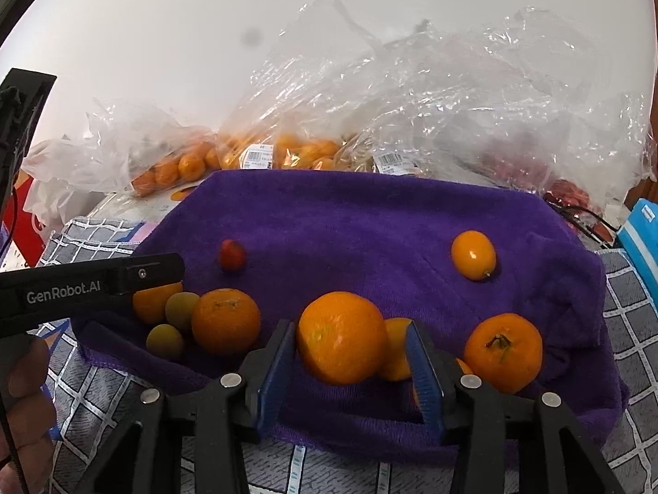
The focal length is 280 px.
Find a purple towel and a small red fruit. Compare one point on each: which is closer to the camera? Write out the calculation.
Purple towel: at (369, 228), depth ~ 23.5 cm
Small red fruit: at (232, 255), depth ~ 19.6 cm
Compare the depths: 19.6 < 23.5
Answer: small red fruit
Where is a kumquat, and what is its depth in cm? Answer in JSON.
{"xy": [474, 255], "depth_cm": 18.0}
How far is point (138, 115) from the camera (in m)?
0.239
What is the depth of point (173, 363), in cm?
11.2
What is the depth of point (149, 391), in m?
0.061
